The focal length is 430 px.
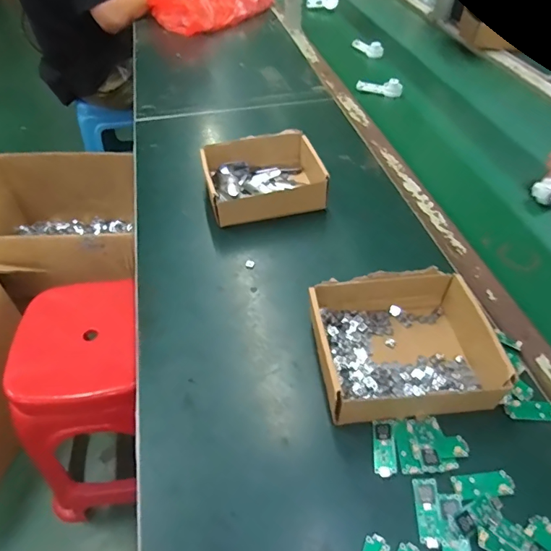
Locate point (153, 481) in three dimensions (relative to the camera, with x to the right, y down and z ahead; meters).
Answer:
(-0.108, 0.182, 0.382)

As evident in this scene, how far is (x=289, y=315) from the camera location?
0.50 metres

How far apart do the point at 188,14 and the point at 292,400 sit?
1.06 metres

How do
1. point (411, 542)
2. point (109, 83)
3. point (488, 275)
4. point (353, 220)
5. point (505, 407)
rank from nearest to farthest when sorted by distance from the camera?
1. point (411, 542)
2. point (505, 407)
3. point (488, 275)
4. point (353, 220)
5. point (109, 83)

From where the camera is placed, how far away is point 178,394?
43.9 centimetres

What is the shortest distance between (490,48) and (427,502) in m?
1.05

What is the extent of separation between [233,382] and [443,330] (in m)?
0.24

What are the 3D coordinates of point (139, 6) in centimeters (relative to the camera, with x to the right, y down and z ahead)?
(-37.0, -72.9, 117.5)

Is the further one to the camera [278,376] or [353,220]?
[353,220]

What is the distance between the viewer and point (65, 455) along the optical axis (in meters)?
1.08

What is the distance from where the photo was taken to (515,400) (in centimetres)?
42.3

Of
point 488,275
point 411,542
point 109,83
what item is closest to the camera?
point 411,542

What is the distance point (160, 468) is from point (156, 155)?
524 mm

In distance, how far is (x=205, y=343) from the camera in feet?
1.59

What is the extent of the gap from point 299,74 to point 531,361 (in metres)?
0.77

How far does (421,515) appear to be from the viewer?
0.36 metres

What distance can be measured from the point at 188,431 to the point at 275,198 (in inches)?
12.84

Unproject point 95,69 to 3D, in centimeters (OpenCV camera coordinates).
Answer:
(-57.3, -65.5, 137.4)

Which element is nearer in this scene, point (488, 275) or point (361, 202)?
point (488, 275)

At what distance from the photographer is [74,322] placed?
2.756 feet

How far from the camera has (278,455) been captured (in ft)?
1.32

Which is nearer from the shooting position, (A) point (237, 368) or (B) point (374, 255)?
(A) point (237, 368)

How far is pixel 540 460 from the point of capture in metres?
0.39
